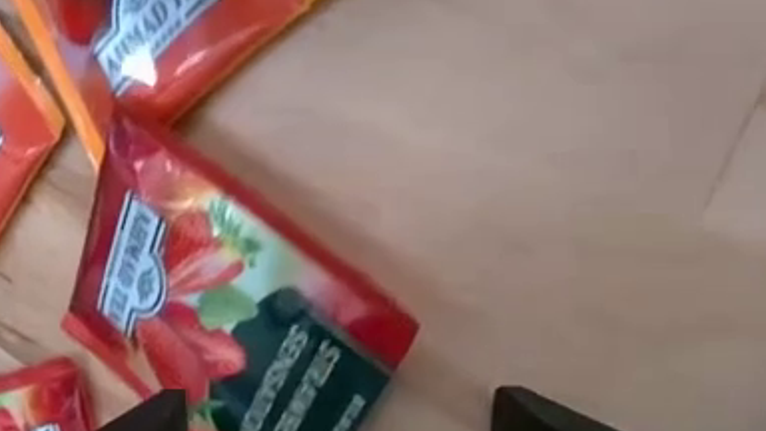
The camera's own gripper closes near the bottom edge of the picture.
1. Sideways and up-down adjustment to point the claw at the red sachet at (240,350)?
Move 21 mm to the left and 0 mm up to align with the red sachet at (240,350).
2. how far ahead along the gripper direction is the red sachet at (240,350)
Still 24 mm.
